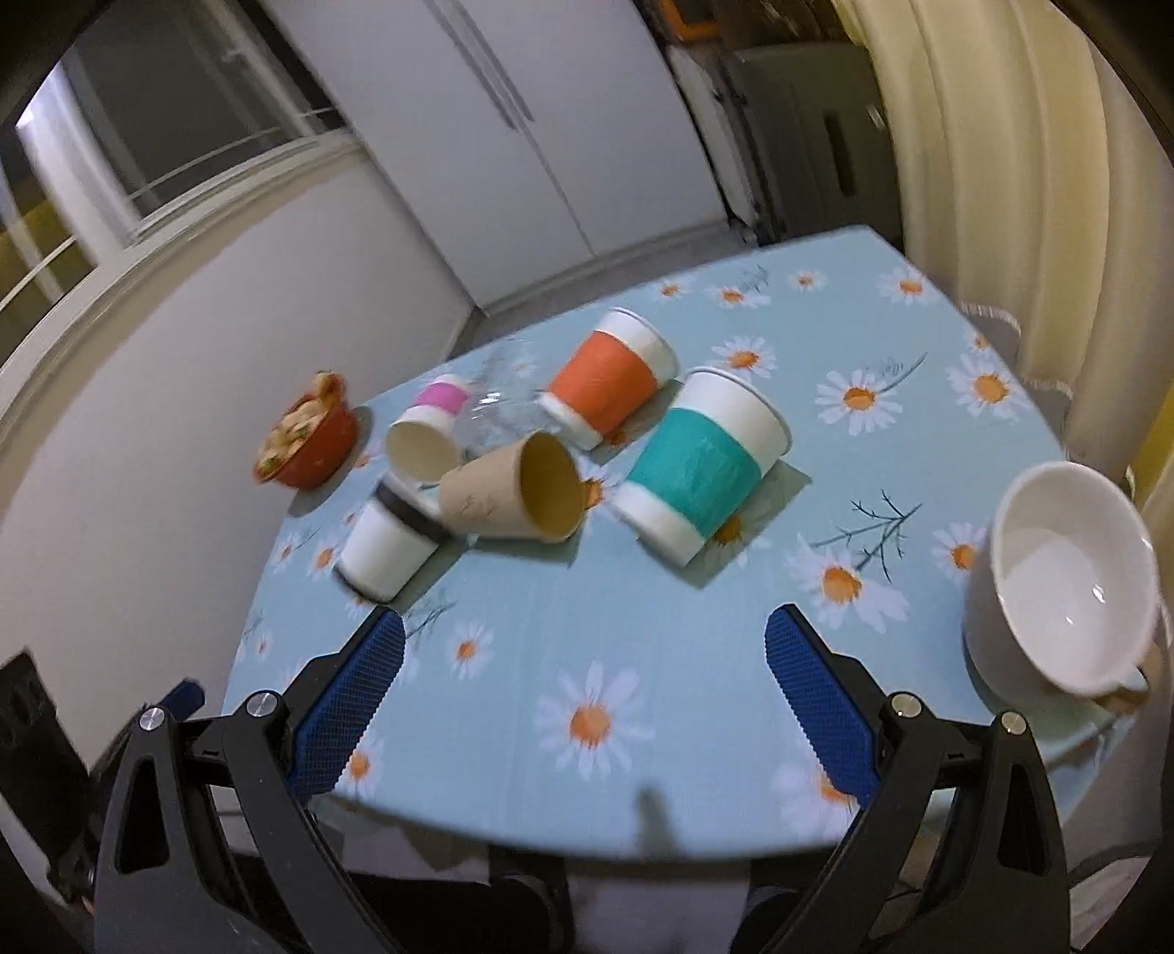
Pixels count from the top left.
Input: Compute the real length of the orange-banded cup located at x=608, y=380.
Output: ~95 millimetres
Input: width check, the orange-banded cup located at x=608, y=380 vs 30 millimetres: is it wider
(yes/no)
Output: Yes
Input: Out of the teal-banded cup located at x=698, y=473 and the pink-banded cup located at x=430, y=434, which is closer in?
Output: The teal-banded cup
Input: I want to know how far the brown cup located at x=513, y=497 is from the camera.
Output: ~260 millimetres
